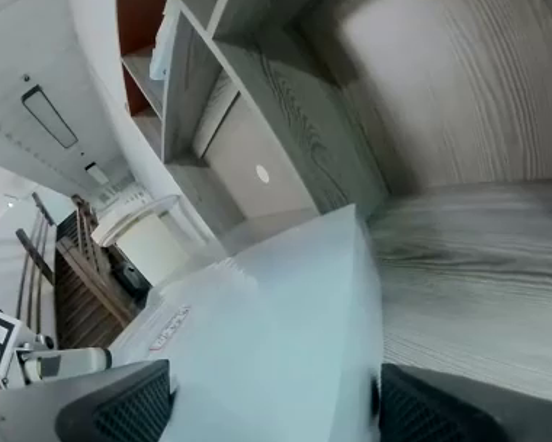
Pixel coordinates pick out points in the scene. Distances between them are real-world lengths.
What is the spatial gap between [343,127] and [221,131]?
0.40m

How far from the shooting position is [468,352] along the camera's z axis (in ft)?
0.26

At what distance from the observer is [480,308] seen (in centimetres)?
9.5

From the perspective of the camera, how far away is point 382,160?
28.2cm

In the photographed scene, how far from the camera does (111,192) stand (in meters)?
4.36

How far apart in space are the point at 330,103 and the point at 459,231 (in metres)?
0.20

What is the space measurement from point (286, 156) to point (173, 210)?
1.89 metres

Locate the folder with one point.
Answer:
(279, 358)

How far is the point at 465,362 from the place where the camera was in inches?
2.99

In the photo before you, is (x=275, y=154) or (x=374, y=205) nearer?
(x=374, y=205)

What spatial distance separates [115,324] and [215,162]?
119.97 inches

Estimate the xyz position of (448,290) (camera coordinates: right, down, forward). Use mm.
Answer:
(117, 42, 121)

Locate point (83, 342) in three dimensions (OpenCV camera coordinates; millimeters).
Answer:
(-2690, 1553, 2154)

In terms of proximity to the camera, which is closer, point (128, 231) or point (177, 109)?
point (177, 109)

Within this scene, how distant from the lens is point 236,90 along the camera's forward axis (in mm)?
412

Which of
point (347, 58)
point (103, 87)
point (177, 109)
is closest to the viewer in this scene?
point (347, 58)

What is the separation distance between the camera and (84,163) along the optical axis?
3047 millimetres

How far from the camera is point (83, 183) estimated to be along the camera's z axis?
135.15 inches
